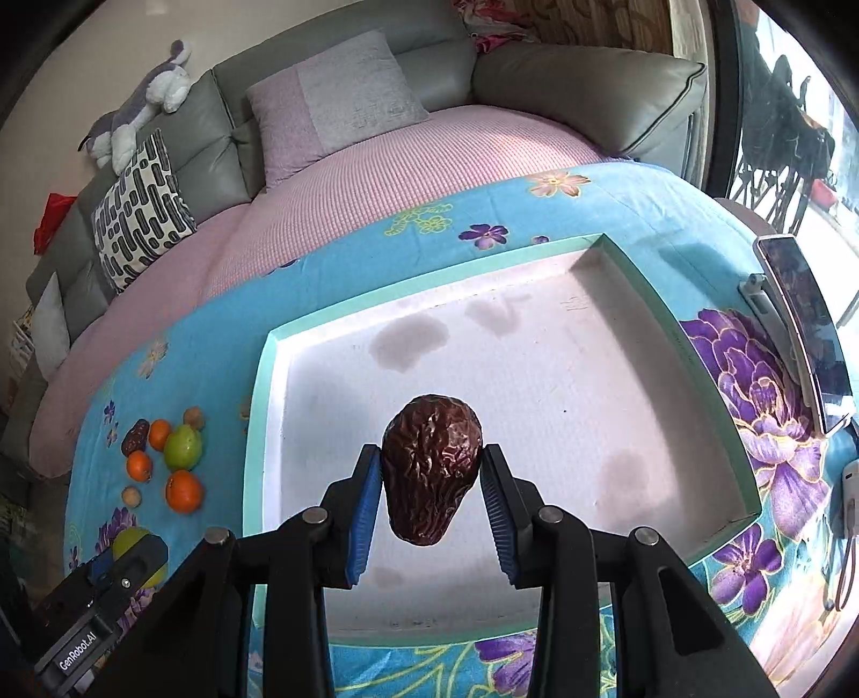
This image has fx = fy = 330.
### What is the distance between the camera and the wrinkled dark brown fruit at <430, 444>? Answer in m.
Looks like 0.11 m.

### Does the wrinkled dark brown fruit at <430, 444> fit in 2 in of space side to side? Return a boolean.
true

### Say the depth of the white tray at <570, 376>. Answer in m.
Maybe 0.20 m.

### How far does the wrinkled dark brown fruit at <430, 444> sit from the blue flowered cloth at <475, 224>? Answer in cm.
Looks like 28 cm.

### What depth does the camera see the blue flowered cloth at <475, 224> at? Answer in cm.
Estimated at 32 cm.

